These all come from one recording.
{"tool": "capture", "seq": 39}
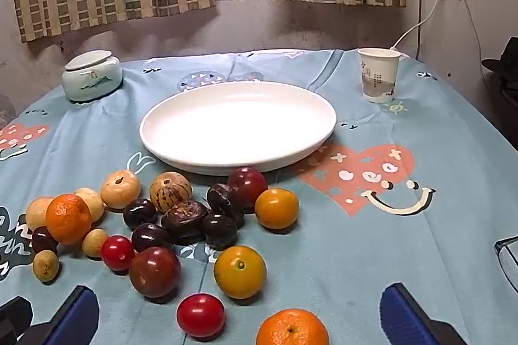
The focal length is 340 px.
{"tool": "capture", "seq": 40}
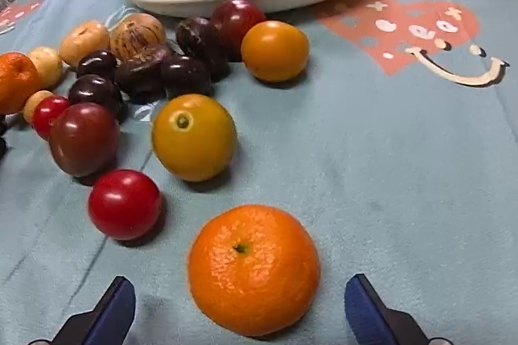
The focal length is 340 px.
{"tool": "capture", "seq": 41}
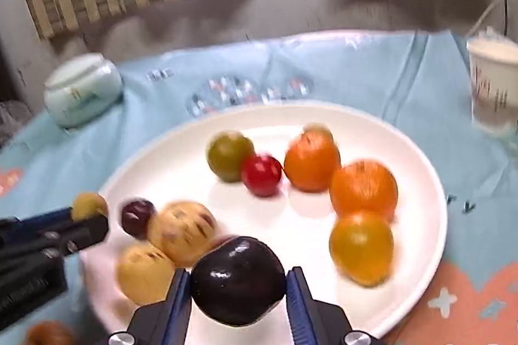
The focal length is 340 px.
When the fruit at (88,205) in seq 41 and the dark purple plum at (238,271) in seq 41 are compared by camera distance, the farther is the fruit.
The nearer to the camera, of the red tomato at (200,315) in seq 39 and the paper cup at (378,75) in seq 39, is the red tomato.
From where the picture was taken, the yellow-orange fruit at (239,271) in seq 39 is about 22.8 centimeters away.
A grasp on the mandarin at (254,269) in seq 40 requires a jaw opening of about 4.4 centimeters.
